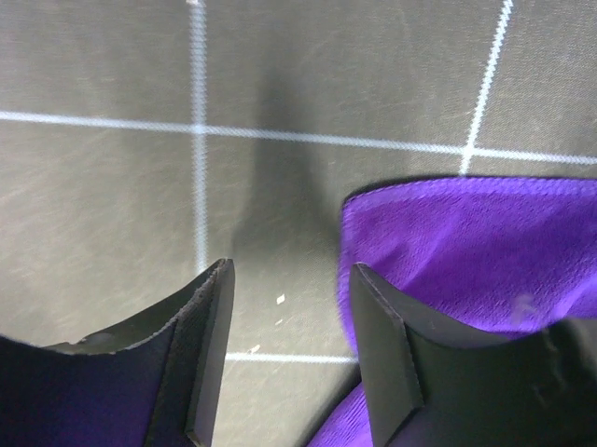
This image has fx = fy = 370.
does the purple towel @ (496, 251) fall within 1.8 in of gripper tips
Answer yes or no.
No.
